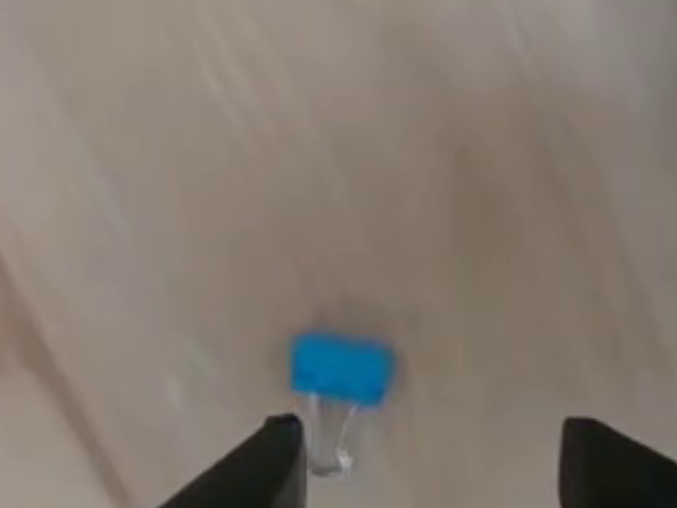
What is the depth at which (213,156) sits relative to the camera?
0.440 feet

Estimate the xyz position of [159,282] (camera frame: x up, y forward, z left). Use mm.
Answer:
(-5, 139, 30)

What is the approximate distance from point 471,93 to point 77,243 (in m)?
0.069

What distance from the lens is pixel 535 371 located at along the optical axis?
0.129 metres

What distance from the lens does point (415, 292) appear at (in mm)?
131

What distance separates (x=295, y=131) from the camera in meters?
0.131

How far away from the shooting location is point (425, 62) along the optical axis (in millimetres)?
126

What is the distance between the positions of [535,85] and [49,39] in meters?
0.078

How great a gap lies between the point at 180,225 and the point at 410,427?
50 mm

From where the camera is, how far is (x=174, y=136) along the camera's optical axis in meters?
0.135

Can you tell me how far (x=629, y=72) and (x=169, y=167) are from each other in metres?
0.072

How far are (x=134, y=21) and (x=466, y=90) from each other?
5.3 centimetres

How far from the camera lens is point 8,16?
0.451 feet

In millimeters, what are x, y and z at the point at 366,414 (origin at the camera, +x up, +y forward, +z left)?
(-27, 135, -5)

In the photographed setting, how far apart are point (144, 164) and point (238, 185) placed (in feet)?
0.053

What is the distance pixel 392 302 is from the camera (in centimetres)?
13.2

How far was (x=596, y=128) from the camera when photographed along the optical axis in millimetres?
123

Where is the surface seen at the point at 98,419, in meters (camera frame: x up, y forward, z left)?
(-0.029, 0.144, 0.042)
